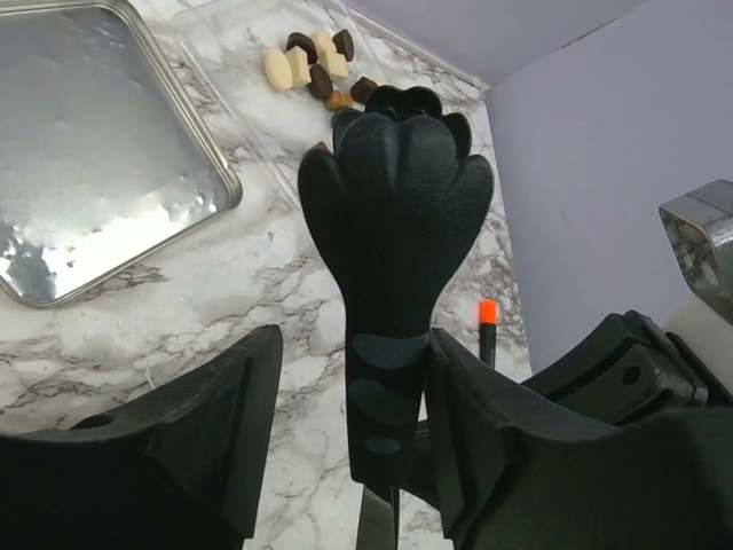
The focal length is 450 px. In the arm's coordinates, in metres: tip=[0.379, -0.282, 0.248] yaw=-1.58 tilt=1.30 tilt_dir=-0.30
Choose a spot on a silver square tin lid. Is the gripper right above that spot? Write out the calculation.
Silver square tin lid: pixel (104, 150)
Spot straight below the gripper: (123, 380)
Gap right in the image: about -0.038 m
Gap up in the image: about 0.160 m
Image right, in the arm's axes = (cos(yaw), sin(yaw)) = (cos(-1.58), sin(-1.58)) = (-0.009, -1.000)
Image up, in the arm's axes = (-sin(yaw), cos(yaw)) = (1.000, -0.009)
Move = gap right * image right + gap up * image up = -0.038 * (-0.009, -1.000) + 0.160 * (1.000, -0.009) = (0.160, 0.037) m
Target = tip + move = (0.379, -0.282) + (0.160, 0.037) = (0.539, -0.245) m
Length of the move = sqrt(0.160^2 + 0.037^2) = 0.164 m
Lined up (within 0.02 m)? 0.164 >= 0.02, so no
